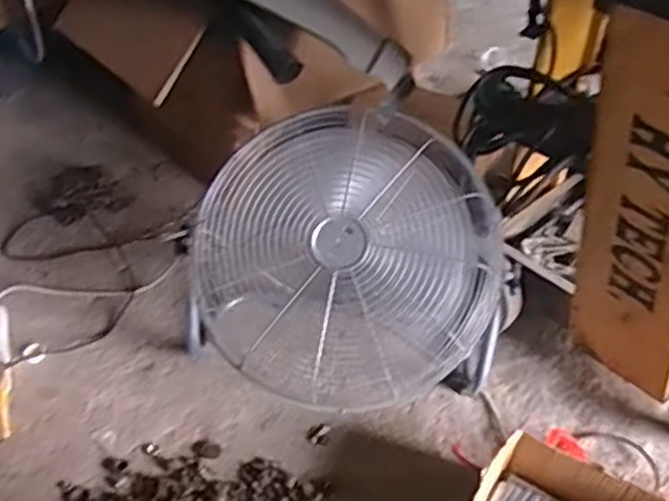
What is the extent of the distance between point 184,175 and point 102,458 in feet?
2.14

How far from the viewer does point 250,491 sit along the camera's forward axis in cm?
101.4

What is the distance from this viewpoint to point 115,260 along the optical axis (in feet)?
4.42

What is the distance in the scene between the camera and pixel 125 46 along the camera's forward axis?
137.6 centimetres

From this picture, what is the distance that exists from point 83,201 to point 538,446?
38.92 inches

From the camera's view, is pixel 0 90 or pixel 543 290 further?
pixel 0 90

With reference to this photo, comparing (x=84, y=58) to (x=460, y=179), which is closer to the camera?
(x=460, y=179)

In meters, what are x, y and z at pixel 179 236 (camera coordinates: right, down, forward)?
(-0.231, -0.021, 1.049)

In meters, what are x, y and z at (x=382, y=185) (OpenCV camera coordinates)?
(0.068, -0.093, 1.008)

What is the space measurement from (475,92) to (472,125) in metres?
0.06

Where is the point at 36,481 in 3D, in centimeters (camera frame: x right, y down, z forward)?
(-43.6, 33.8, 102.8)

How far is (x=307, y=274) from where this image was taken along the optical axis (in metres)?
0.99

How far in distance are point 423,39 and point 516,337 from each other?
662 millimetres

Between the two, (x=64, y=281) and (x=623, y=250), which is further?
(x=64, y=281)

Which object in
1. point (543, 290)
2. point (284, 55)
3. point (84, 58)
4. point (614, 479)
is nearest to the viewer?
point (614, 479)

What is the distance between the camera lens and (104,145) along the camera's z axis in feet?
5.03

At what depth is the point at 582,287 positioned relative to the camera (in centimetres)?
109.5

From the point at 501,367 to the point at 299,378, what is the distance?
0.35 meters

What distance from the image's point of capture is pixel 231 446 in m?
1.09

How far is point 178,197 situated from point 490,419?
0.77 metres

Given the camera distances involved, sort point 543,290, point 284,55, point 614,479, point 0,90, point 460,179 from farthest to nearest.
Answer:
point 0,90, point 543,290, point 284,55, point 460,179, point 614,479

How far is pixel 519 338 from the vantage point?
126.1 cm

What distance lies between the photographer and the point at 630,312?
1.05m
